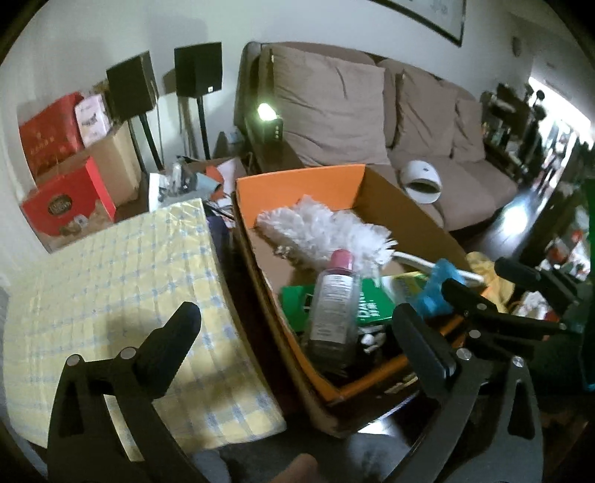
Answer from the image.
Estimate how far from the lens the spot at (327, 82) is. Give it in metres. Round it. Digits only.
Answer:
0.76
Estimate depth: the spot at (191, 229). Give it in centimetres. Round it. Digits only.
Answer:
36
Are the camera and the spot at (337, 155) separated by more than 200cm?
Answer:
no
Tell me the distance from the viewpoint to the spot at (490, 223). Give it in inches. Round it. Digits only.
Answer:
60
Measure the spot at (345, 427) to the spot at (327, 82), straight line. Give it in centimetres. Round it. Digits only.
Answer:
100
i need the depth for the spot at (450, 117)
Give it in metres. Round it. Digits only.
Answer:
1.05
